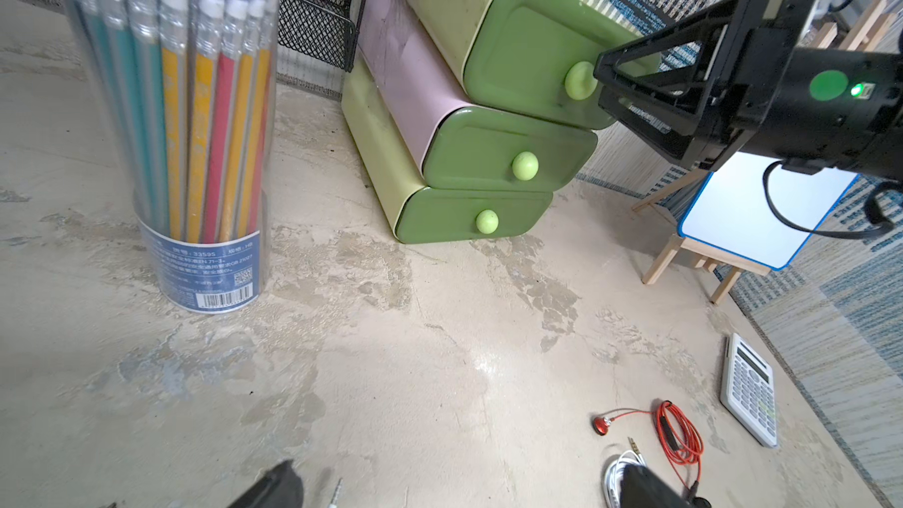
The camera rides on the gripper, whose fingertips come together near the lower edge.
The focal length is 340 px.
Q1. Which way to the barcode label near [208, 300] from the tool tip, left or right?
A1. left

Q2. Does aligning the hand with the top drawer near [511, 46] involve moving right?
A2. yes

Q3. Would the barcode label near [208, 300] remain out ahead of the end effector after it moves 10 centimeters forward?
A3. yes

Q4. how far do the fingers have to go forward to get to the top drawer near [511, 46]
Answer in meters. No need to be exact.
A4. 0.20 meters

